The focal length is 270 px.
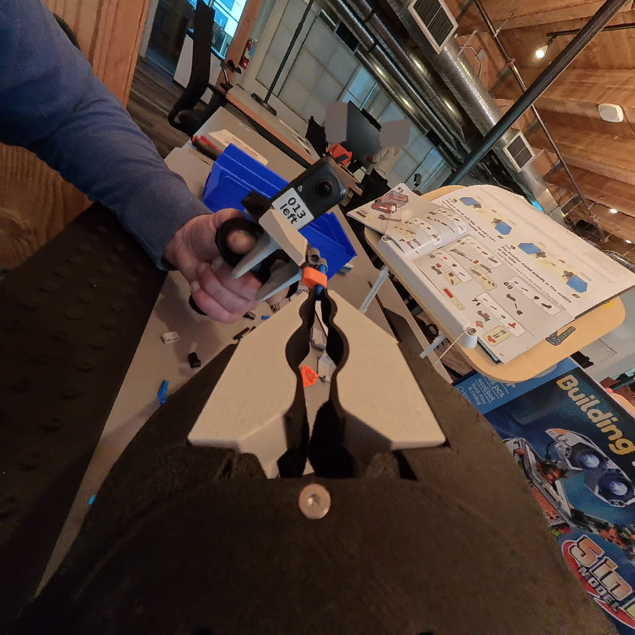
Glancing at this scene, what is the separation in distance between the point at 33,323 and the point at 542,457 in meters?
0.513

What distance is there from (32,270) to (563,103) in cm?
558.4

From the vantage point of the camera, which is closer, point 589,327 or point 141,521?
point 141,521

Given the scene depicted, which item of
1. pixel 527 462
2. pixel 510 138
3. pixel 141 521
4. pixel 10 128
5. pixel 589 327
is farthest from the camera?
pixel 510 138

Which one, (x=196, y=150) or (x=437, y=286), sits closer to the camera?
(x=437, y=286)

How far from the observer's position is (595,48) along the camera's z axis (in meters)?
3.099

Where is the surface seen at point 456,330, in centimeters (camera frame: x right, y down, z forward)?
(18.1, 1.7, 34.7)

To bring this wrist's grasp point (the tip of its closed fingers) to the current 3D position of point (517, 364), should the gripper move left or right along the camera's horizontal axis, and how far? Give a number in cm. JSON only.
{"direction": "right", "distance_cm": 24.6}

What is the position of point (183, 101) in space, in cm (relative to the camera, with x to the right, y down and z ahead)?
(-85.8, -138.1, 169.9)

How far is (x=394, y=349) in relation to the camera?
9.2 cm

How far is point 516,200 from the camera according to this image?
496 mm

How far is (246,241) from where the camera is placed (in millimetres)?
206

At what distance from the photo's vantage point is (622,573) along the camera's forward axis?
9.38 inches

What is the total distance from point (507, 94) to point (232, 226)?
6.065 m

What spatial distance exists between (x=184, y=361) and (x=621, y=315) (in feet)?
1.787

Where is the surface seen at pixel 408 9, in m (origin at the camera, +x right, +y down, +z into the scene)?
(1.129, -3.803, 3.289)

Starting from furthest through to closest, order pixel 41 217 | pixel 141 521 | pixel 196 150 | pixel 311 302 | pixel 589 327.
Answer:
pixel 196 150, pixel 41 217, pixel 589 327, pixel 311 302, pixel 141 521

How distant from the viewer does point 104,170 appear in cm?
28.1

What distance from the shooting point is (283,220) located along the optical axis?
0.187 meters

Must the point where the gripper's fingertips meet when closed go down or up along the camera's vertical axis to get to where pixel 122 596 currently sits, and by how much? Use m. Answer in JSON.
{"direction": "down", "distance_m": 0.056}

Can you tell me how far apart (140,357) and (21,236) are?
712mm

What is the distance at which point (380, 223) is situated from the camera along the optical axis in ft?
1.504

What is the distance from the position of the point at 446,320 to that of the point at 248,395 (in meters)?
0.342

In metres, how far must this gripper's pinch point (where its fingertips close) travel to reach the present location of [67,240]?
0.274

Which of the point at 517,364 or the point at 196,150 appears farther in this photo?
the point at 196,150

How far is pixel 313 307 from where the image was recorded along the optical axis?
12.4cm

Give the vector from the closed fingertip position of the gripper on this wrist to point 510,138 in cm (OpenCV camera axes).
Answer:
(325.2, -300.9, 434.6)
